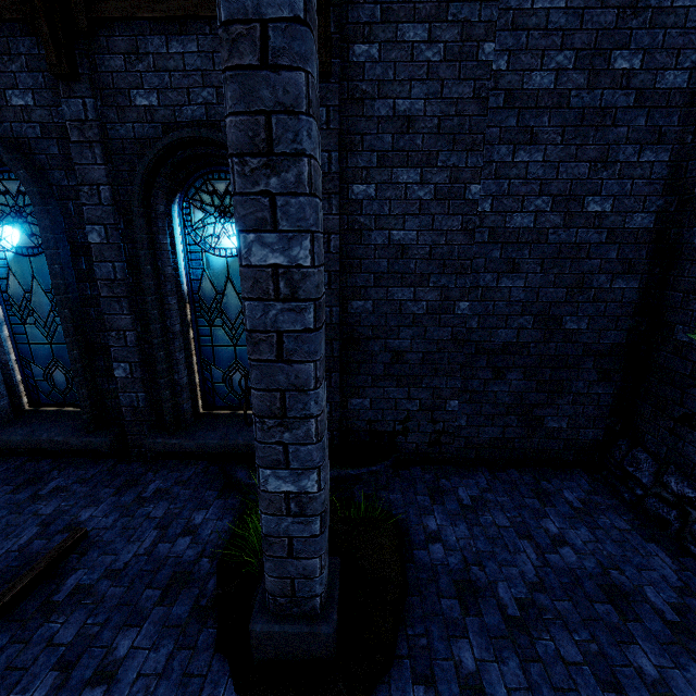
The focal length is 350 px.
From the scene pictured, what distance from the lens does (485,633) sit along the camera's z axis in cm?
319

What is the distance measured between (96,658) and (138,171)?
5.00 meters

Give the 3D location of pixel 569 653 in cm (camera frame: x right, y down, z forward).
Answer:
(193, 266, 304)

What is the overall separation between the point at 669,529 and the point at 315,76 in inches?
238

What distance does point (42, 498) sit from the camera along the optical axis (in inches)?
191

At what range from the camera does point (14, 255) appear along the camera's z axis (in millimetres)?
5254

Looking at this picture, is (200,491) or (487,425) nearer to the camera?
(200,491)

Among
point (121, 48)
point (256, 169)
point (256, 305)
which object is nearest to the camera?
point (256, 169)

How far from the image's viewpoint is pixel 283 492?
2.50 m

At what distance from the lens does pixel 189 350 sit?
550 centimetres

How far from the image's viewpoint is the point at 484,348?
16.5 feet

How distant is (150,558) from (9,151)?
5230 mm

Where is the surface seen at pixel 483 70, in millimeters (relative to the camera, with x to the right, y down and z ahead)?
(1593, -3269, 4094)

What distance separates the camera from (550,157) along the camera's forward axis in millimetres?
4328

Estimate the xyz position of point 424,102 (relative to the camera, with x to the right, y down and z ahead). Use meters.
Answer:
(0.93, -2.96, 4.21)

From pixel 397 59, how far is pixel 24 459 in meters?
8.06

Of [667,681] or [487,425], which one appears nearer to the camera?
[667,681]

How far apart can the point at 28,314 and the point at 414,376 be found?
20.1ft

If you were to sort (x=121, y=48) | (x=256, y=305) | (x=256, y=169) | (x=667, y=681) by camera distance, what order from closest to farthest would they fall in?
(x=256, y=169) → (x=256, y=305) → (x=667, y=681) → (x=121, y=48)

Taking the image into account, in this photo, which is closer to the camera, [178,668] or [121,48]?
[178,668]

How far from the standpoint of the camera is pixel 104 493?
4.96 meters

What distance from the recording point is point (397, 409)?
5.36 m

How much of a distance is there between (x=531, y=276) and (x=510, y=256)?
0.42 metres
